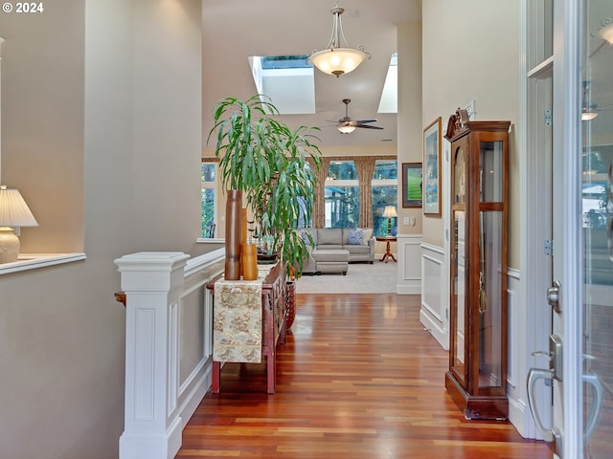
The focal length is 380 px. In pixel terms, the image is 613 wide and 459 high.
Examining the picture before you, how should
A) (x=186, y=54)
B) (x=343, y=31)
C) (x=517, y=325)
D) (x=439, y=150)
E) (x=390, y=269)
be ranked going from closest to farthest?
1. (x=517, y=325)
2. (x=439, y=150)
3. (x=186, y=54)
4. (x=343, y=31)
5. (x=390, y=269)

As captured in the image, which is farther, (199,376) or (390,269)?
(390,269)

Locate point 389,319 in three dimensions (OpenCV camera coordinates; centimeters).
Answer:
(96, 104, 444)

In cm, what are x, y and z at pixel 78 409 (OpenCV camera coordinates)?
(-168, 133, 283)

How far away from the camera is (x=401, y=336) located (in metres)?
3.83

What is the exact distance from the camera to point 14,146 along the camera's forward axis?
3.03 meters

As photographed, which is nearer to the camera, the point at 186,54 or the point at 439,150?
the point at 439,150

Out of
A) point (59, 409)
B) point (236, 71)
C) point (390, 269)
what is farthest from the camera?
point (390, 269)

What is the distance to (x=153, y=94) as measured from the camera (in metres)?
4.08

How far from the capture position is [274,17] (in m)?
5.34

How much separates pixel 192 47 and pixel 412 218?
3966 millimetres

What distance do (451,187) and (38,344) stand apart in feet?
9.51

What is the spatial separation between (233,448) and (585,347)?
1.69 meters

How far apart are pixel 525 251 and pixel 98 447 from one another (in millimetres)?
3374

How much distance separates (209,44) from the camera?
6.21 metres

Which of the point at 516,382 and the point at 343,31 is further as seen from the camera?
the point at 343,31

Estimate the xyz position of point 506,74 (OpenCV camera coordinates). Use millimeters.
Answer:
(1180, -919, 2273)

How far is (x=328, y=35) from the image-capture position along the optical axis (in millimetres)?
5863

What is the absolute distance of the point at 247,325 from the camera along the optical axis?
242 cm

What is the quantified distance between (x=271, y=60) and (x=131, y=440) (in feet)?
25.5

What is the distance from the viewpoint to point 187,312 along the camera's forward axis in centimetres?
222

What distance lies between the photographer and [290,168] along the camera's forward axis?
3090 millimetres

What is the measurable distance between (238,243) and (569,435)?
1.99 meters
